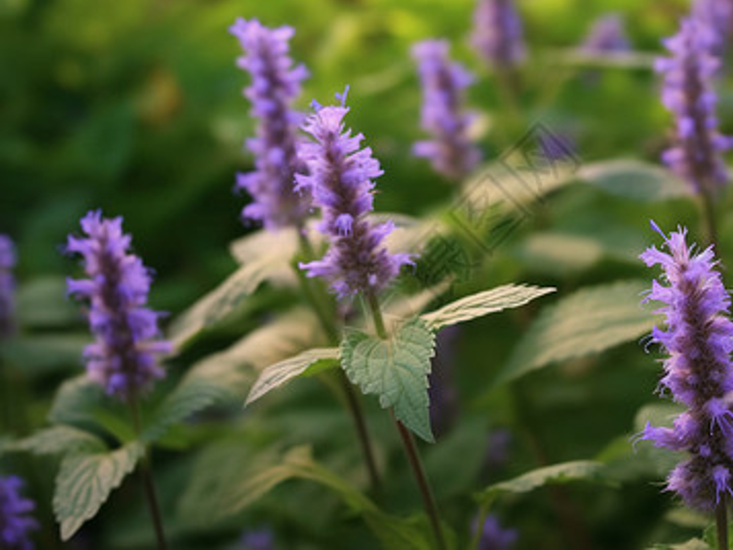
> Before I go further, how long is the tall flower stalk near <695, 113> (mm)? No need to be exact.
about 79 millimeters
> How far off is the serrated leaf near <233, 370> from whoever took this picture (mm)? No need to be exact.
about 483 millimeters
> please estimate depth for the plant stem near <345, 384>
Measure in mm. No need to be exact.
about 481 millimeters
